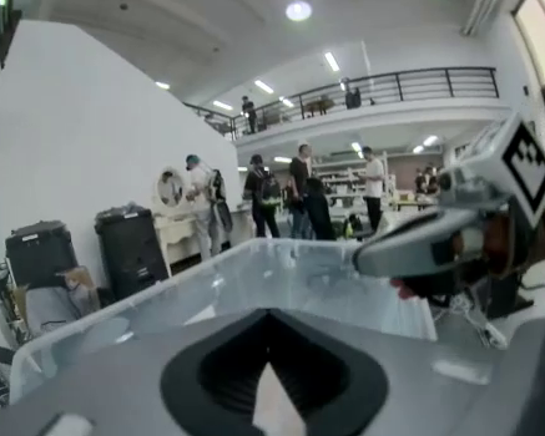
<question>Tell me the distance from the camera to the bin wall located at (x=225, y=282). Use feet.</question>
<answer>1.5 ft</answer>
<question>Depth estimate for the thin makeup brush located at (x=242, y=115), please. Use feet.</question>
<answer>can't see any thin makeup brush</answer>
